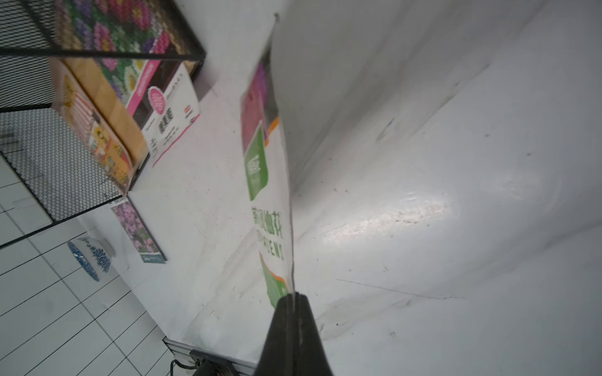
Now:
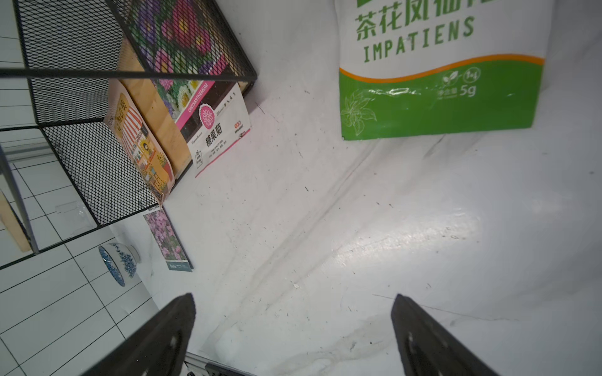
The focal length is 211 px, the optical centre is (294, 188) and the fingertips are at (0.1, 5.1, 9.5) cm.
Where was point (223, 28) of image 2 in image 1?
[163, 0]
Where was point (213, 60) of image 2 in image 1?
[155, 36]
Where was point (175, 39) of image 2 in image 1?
[111, 11]
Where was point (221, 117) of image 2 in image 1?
[171, 101]
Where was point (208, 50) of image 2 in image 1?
[148, 25]
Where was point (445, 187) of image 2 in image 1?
[396, 171]
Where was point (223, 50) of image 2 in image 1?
[165, 24]
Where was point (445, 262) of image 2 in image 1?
[399, 246]
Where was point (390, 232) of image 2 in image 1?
[348, 218]
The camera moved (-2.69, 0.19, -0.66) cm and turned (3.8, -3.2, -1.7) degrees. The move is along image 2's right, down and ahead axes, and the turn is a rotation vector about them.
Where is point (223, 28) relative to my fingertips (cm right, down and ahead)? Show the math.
In image 1: (163, 0)
Lens distortion: small
Without the rotation = (163, 0) rotated by (-3.8, 3.2, 1.7) degrees = (190, 26)
Disparity in x = 190 - 223 = -33 px
Pixels from centre = 190 - 294 = -104 px
Depth = (focal length * move right - pixels from centre * move ahead) / disparity = (211 * (-2.69) - (-104) * (-0.66)) / (-33) = (-567.59 - 68.64) / (-33) = -636.23 / (-33) = 19.3 cm
Right of the camera: about -6.5 cm
Down from the camera: about -13.7 cm
From the fingertips = (right, down, depth) - fingertips = (-6.5, -13.7, 19.3) - (0.1, 5.1, 9.5) = (-6.6, -18.8, 9.8) cm
Would the fingertips close on that exact spot? no
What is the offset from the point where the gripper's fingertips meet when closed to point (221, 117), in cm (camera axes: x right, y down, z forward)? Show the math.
In image 1: (171, 101)
Lens distortion: small
Without the rotation = (171, 101) rotated by (-3.8, 3.2, 1.7) degrees = (191, 116)
Disparity in x = 191 - 221 = -30 px
Pixels from centre = 191 - 294 = -103 px
Depth = (focal length * move right - pixels from centre * move ahead) / disparity = (211 * (-2.69) - (-103) * (-0.66)) / (-30) = (-567.59 - 67.98) / (-30) = -635.57 / (-30) = 21.2 cm
Right of the camera: about -7.3 cm
Down from the camera: about -6.6 cm
From the fingertips = (right, down, depth) - fingertips = (-7.3, -6.6, 21.2) - (0.1, 5.1, 9.5) = (-7.4, -11.7, 11.7) cm
Would the fingertips close on that exact spot? no
